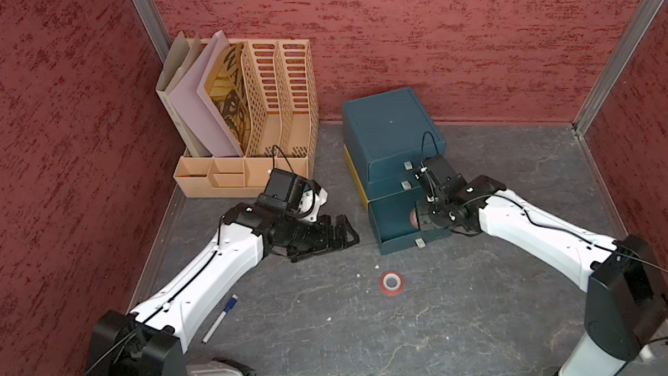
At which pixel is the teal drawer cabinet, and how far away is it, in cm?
(387, 136), 90.4 cm
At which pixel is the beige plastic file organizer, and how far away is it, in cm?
(274, 130), 119.3 cm
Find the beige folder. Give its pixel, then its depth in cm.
(192, 148), 101.0 cm
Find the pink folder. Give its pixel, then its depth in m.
(208, 138), 1.007 m
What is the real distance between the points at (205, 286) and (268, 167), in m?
0.58
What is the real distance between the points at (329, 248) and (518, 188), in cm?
60.8
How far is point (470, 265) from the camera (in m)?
0.95
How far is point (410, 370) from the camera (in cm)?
80.1
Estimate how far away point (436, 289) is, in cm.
90.7
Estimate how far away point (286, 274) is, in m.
0.93
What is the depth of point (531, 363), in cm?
81.3
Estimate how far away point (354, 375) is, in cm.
79.5
